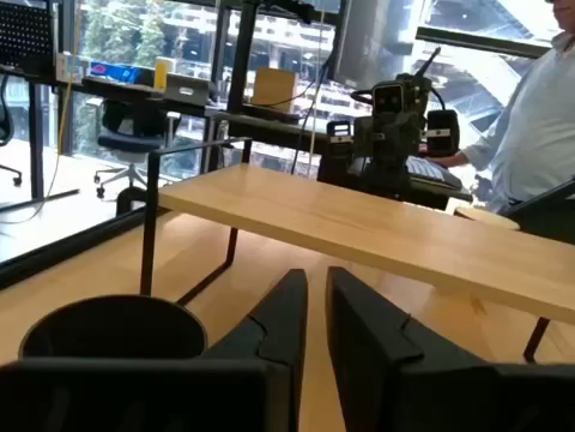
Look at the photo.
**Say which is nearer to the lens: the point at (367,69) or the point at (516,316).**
the point at (516,316)

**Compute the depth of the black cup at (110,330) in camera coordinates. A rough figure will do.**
approx. 204mm

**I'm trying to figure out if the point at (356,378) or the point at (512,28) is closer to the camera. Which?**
the point at (356,378)

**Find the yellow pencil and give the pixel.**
There isn't a yellow pencil in this view.

